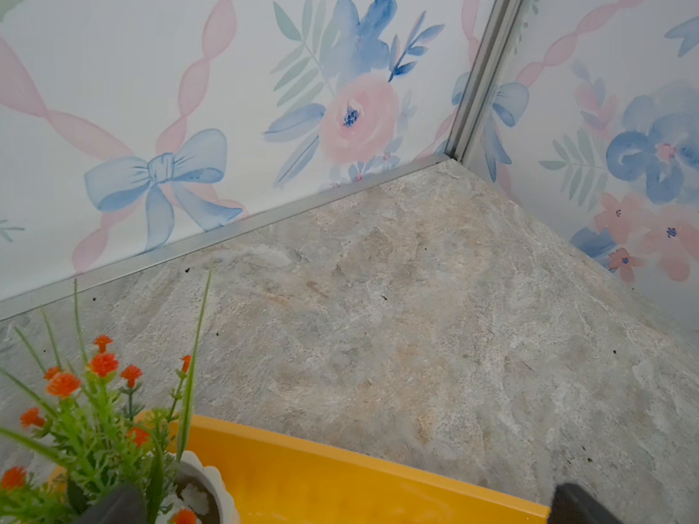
To line up the gripper with the potted gypsophila near (111, 444), which way, right or left, should the gripper be moved in the camera's view?

left

Which half of the photo should I crop off to keep the potted gypsophila near (111, 444), right or left?

right

